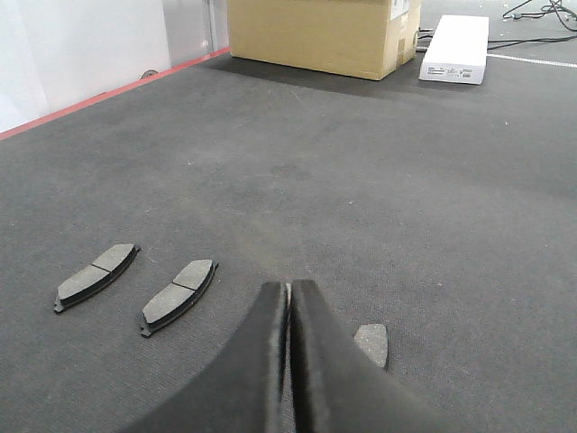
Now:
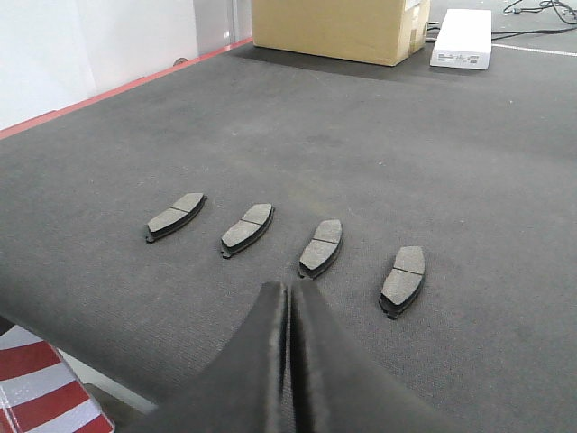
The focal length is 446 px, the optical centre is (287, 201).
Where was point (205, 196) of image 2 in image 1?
[137, 247]
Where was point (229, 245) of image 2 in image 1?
[149, 321]
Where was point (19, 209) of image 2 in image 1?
out of view
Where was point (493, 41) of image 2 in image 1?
[489, 50]
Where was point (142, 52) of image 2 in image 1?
[104, 65]
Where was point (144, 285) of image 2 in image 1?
[37, 376]
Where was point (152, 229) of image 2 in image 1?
[62, 296]
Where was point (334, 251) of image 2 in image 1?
hidden
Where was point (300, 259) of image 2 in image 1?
hidden
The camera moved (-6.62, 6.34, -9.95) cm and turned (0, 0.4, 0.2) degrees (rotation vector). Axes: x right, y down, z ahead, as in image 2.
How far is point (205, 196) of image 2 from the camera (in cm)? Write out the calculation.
Same point in image 1: (137, 247)
Lens distortion: small
Corrected for the turn = (137, 247) rotated by (0, -0.4, -0.2) degrees = (134, 248)
Disparity in x = 134 - 205 = -71 px
Pixels from centre = 134 - 287 = -153 px
Depth = (focal length * move right - pixels from centre * move ahead) / disparity = (446 * (-6.62) - (-153) * (-9.95)) / (-71) = (-2952.52 - 1522.35) / (-71) = -4474.87 / (-71) = 63.0 cm
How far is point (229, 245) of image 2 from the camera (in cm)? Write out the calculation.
Same point in image 1: (149, 321)
Lens distortion: small
Corrected for the turn = (149, 321) rotated by (0, -0.4, -0.2) degrees = (146, 322)
Disparity in x = 146 - 229 = -83 px
Pixels from centre = 146 - 287 = -141 px
Depth = (focal length * move right - pixels from centre * move ahead) / disparity = (446 * (-6.62) - (-141) * (-9.95)) / (-83) = (-2952.52 - 1402.95) / (-83) = -4355.47 / (-83) = 52.5 cm
